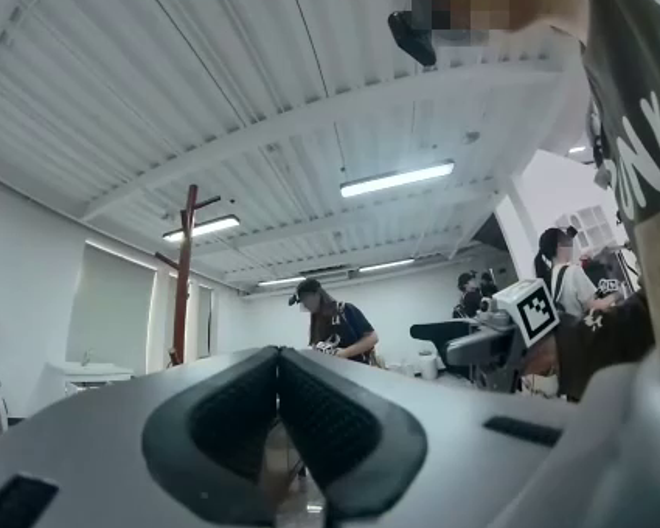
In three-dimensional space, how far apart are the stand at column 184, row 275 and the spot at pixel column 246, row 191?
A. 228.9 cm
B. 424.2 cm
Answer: A.
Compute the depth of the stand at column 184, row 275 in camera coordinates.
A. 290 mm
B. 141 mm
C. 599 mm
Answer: C.
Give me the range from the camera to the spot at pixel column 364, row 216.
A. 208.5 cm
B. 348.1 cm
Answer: B.
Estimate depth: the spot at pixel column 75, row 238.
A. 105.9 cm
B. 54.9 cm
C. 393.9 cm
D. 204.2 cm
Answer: D.
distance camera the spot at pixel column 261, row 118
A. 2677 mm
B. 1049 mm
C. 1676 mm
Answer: C.
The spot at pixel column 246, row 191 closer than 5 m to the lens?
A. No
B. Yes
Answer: B.
